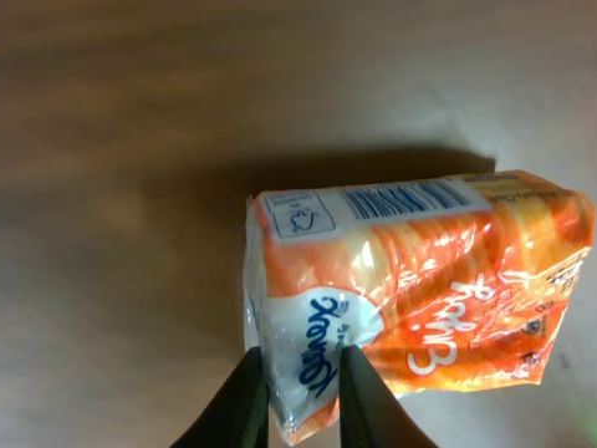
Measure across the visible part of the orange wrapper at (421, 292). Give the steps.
Real size ≈ 4.6 cm
Edge pixels: (412, 182), (430, 388)
Apparent size = √((430 - 412)² + (388 - 182)²) = 207 px
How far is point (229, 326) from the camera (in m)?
0.10
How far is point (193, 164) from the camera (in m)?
0.08
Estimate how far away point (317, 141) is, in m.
0.09
